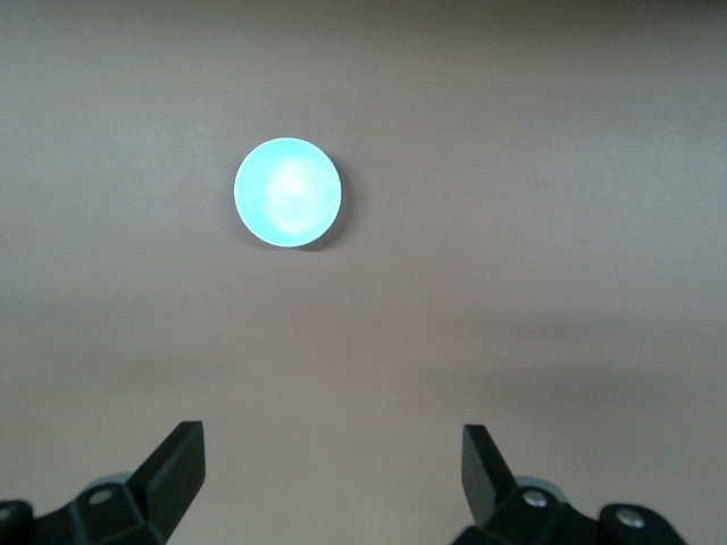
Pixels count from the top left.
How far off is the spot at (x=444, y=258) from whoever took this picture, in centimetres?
Looks like 53.6 centimetres.
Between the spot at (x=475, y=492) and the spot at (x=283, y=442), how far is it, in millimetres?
About 488 millimetres, straight-line.
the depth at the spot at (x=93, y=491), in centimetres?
Looks like 10.6 centimetres.
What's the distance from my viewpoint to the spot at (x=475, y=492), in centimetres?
Its depth is about 12.9 centimetres.
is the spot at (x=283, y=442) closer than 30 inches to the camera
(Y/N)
Y
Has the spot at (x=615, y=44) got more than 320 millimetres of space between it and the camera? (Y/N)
Y
